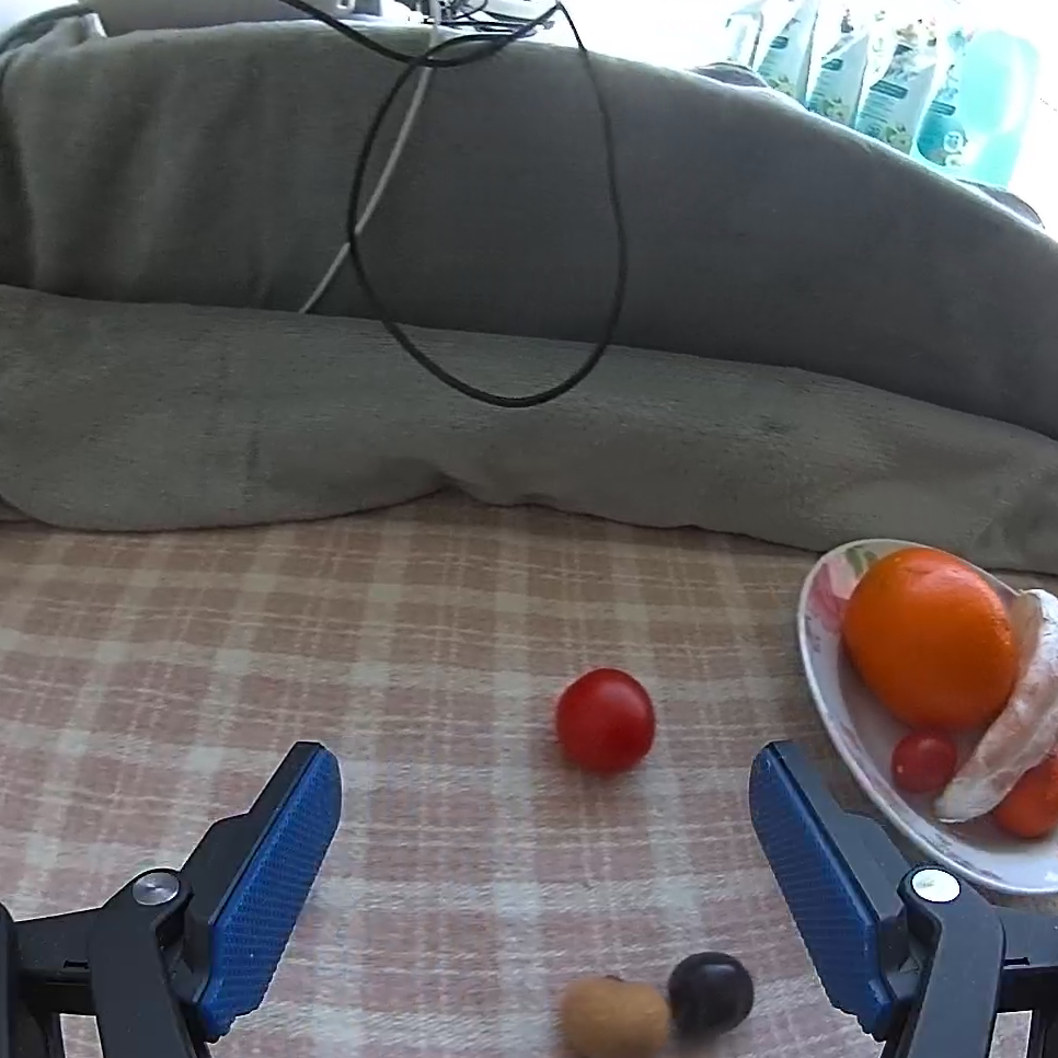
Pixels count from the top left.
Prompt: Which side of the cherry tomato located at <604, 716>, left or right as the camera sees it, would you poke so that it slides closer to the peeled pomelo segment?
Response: left

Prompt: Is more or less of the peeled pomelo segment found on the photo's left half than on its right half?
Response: less

